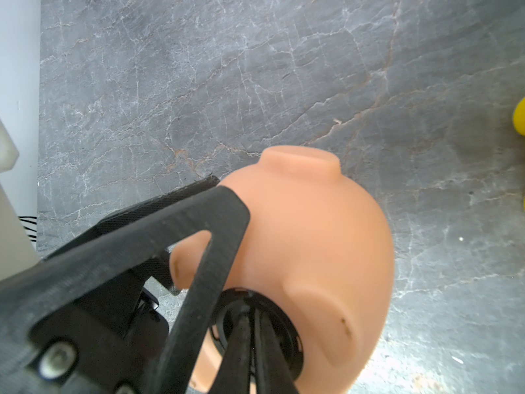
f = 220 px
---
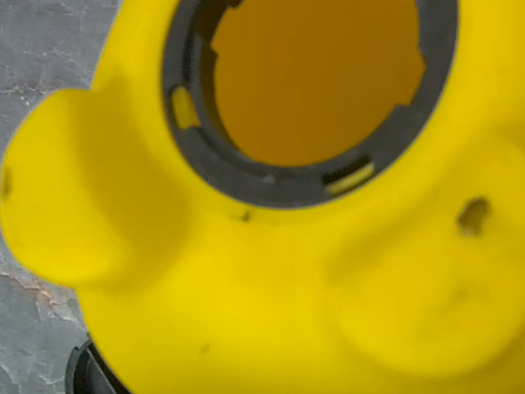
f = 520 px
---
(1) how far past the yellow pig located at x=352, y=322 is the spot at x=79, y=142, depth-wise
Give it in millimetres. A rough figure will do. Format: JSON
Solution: {"result_mm": 20}
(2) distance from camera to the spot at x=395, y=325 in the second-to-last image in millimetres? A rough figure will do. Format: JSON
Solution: {"result_mm": 158}
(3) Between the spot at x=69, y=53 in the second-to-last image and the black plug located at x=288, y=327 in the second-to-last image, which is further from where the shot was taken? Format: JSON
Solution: {"result": "spot at x=69, y=53 in the second-to-last image"}
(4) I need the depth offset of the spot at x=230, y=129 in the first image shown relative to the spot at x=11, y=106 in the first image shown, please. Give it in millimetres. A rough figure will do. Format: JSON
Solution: {"result_mm": -111}
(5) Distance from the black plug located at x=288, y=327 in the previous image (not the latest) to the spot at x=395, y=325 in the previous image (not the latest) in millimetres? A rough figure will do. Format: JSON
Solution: {"result_mm": 117}
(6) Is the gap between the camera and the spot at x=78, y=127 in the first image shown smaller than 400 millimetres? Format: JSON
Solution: {"result": true}
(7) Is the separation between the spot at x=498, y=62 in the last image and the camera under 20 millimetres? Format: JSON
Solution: {"result": false}
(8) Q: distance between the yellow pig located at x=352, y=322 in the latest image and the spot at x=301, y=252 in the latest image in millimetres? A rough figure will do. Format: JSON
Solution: {"result_mm": 13}
